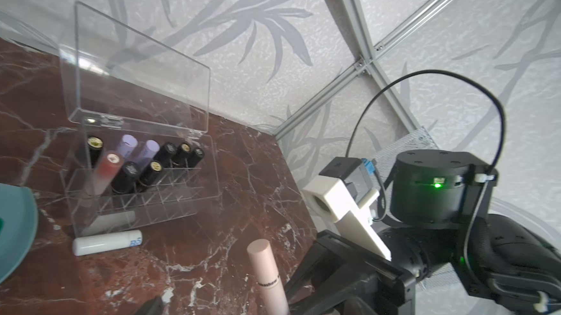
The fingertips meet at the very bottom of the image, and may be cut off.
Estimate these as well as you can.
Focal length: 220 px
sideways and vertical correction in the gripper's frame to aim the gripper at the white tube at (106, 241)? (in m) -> left: 0.170 meters, then down: 0.079 meters
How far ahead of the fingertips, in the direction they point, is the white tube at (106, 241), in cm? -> 13.7 centimeters
